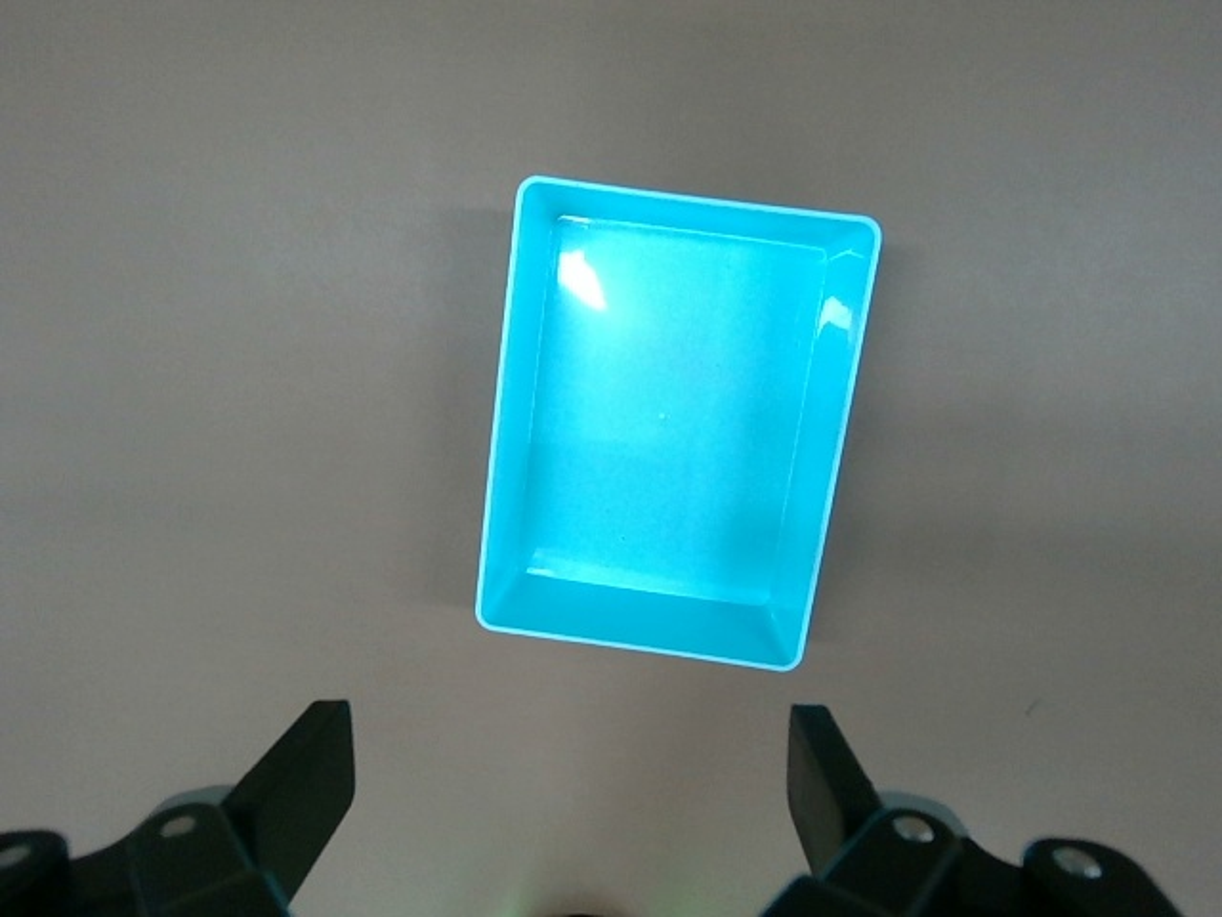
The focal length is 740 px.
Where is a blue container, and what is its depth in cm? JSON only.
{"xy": [680, 348], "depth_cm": 59.9}
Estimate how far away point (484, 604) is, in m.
0.547
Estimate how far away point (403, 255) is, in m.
0.594
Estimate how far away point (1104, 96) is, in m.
0.551
